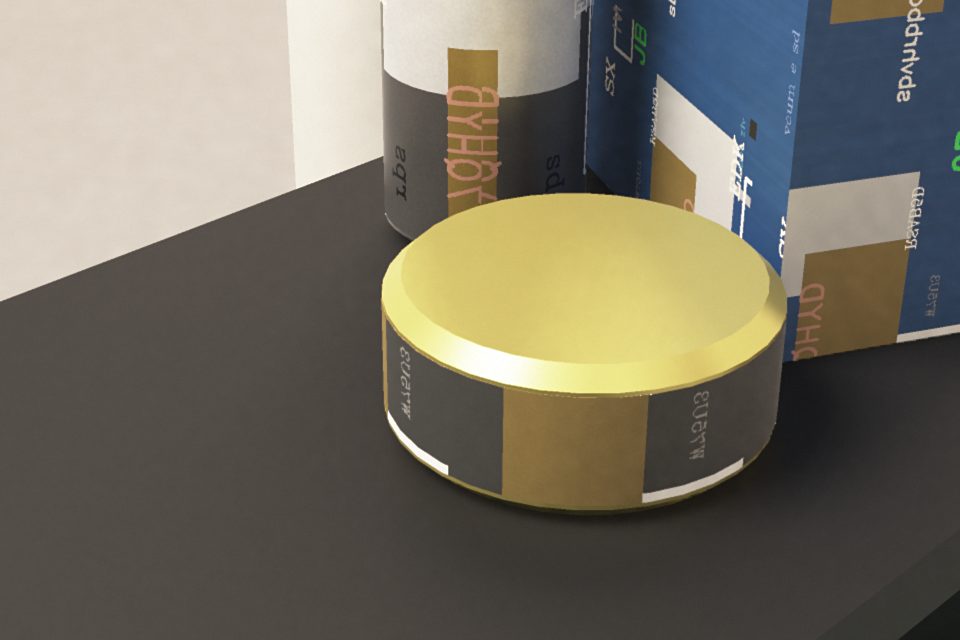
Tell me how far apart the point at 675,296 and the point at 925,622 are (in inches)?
14.89

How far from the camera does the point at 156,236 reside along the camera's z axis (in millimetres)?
3286

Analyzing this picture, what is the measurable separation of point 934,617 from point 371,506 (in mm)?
394

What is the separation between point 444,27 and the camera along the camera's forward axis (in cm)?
41.6

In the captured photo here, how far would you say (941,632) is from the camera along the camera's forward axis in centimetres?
68.5

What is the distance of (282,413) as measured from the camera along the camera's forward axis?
1.260ft

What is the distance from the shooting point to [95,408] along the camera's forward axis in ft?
1.26

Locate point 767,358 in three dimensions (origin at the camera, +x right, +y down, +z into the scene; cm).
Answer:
(5.8, 0.8, 35.1)

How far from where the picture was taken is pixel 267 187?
3479 mm

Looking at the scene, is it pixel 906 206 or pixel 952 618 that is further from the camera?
pixel 952 618

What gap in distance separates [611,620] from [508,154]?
0.14 metres

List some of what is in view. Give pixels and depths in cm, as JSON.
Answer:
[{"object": "can", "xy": [582, 352], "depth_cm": 33.8}]

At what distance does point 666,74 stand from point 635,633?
6.56 inches

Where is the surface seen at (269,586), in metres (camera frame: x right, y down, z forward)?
(-0.040, 0.050, 0.331)

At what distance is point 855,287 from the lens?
400mm

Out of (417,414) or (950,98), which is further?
(950,98)

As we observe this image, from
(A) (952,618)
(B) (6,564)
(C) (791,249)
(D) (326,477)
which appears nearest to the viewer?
(B) (6,564)

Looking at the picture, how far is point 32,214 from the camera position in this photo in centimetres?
336.6
